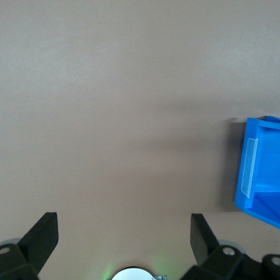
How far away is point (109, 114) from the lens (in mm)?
577

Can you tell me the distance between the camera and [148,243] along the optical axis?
2.214ft

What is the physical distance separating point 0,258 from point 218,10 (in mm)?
610

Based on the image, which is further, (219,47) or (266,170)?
(266,170)

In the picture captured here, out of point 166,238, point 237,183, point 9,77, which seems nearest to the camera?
point 9,77

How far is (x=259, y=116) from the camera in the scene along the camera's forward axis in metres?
0.59

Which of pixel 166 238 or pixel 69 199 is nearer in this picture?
pixel 69 199

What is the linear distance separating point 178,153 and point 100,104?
0.24 m

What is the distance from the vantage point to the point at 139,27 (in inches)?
20.92

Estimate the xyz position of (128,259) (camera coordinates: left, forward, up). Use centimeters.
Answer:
(3.5, 68.7, -36.7)

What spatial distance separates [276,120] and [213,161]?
186 millimetres

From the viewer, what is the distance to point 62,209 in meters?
0.64

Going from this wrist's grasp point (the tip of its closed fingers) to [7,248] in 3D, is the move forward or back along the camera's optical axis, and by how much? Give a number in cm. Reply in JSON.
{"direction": "back", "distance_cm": 5.6}

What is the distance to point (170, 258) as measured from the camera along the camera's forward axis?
27.22 inches

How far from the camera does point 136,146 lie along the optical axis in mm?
601

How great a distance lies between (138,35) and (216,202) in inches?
19.56

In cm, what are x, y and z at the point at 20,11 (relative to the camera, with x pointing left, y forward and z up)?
(27.3, 51.4, 29.3)

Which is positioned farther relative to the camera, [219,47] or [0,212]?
[0,212]

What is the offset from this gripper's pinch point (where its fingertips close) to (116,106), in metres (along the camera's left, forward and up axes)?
(0.049, 0.410, 0.149)

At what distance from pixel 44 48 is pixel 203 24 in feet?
1.25

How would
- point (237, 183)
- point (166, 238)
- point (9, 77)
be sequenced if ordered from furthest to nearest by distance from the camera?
point (166, 238)
point (237, 183)
point (9, 77)

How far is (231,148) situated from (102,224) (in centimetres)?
42.5

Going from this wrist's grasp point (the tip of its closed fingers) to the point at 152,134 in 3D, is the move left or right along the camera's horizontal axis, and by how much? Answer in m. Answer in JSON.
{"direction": "right", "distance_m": 0.044}

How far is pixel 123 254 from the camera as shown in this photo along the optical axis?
68.1 cm

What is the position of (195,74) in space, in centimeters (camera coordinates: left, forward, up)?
(-13.7, 56.2, 16.3)

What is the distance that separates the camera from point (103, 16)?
523 millimetres

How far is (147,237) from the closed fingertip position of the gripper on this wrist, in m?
0.56
